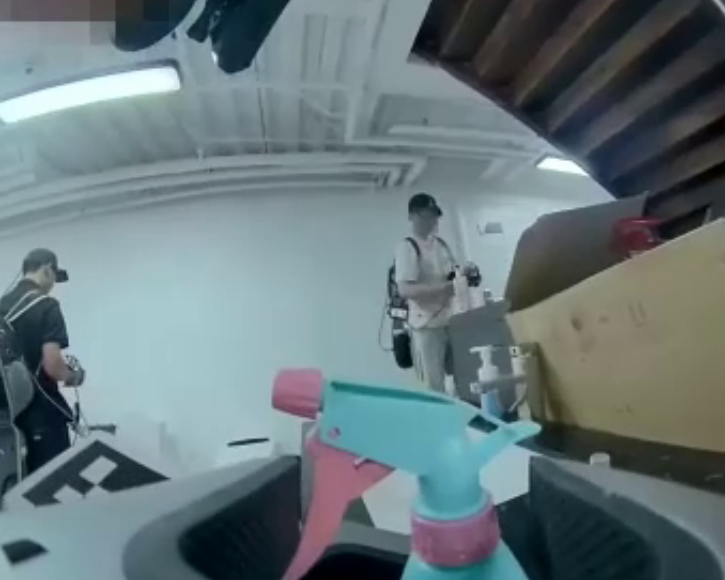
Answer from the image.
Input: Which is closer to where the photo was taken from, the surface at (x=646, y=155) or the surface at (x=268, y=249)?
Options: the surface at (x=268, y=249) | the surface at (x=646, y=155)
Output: the surface at (x=646, y=155)
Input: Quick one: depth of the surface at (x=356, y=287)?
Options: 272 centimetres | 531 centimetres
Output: 272 centimetres
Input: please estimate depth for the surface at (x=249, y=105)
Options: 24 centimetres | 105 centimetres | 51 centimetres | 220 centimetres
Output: 220 centimetres
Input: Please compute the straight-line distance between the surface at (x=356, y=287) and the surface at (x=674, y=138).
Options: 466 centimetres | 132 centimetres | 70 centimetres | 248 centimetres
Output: 248 centimetres
